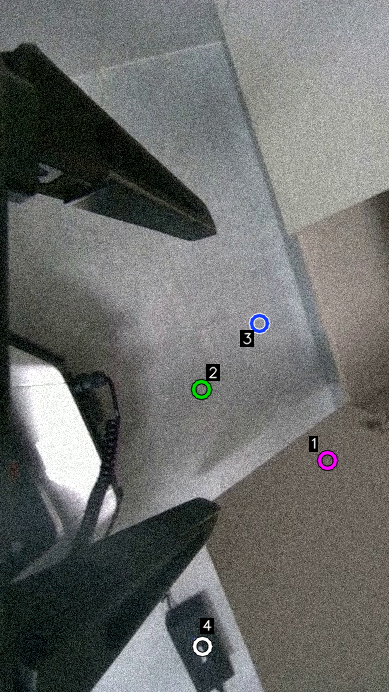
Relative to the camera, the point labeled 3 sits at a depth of 74.7 centimeters.
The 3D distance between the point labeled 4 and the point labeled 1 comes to 55.7 centimeters.
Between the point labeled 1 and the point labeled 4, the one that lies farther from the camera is the point labeled 4.
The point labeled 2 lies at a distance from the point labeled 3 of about 18.6 centimeters.
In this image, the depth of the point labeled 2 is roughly 73.7 centimeters.
